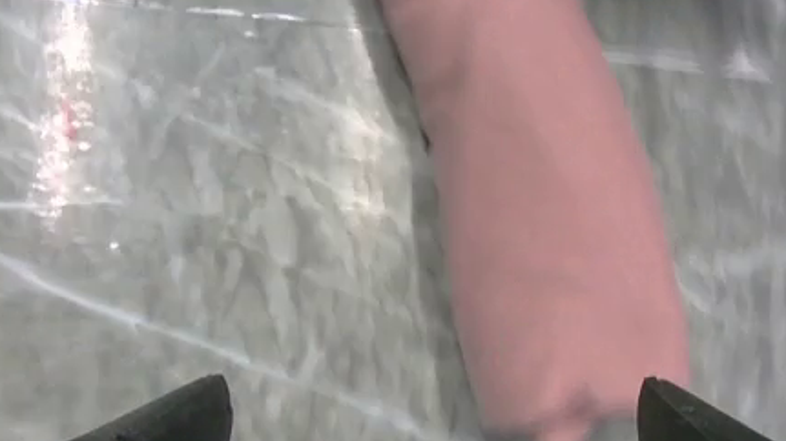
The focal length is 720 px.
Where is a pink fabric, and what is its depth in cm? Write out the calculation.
Location: (569, 312)
Edge pixels: (436, 172), (630, 126)
Apparent size = √((630 − 436)² + (172 − 126)²) = 199 px
True size ≈ 7.4 cm
Depth = focal length × true size / apparent size = 720 × 7.4 / 199 = 26.8 cm
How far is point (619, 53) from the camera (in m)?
0.32
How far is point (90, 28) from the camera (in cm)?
26.5
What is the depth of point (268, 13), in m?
0.28
